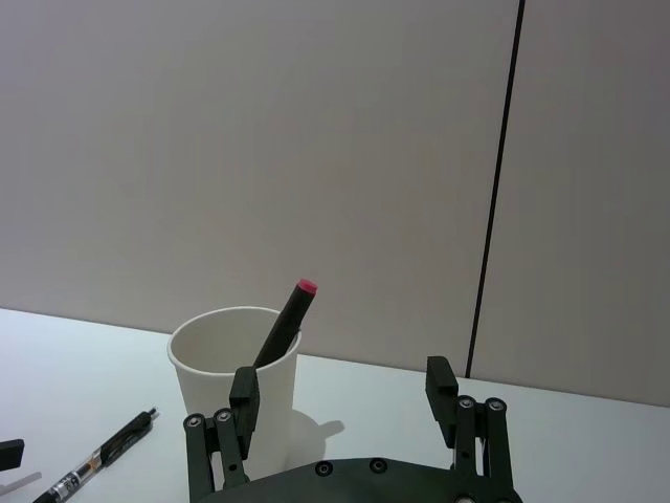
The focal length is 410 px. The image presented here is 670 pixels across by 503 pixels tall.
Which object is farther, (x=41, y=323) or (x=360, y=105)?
(x=41, y=323)

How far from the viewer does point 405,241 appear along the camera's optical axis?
383 millimetres

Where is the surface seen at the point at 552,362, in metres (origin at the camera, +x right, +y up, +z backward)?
(0.209, -0.105, -0.389)

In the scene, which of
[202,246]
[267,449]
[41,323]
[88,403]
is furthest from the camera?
[41,323]

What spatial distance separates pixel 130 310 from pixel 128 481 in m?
0.241

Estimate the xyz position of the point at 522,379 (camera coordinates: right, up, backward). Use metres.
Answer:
(0.188, -0.126, -0.403)

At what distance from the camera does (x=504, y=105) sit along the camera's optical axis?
32.2cm

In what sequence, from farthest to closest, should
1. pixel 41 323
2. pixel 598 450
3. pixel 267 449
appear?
pixel 41 323, pixel 598 450, pixel 267 449

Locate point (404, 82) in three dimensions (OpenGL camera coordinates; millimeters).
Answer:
(59, 138, -334)

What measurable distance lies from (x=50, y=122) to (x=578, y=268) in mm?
536

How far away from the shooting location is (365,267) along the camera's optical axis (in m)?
0.402

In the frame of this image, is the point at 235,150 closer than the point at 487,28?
No

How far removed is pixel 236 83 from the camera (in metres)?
0.369

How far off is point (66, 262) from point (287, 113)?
34.0 cm

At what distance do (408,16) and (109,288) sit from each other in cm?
43.8

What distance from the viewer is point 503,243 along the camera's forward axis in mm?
360

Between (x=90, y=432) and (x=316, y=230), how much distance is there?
0.859 feet

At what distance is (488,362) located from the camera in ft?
1.330

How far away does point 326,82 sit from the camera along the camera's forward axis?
1.145ft

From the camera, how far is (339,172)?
37.5 centimetres

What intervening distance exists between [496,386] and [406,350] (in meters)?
0.093

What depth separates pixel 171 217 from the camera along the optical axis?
1.438ft

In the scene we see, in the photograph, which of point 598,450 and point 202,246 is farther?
point 202,246
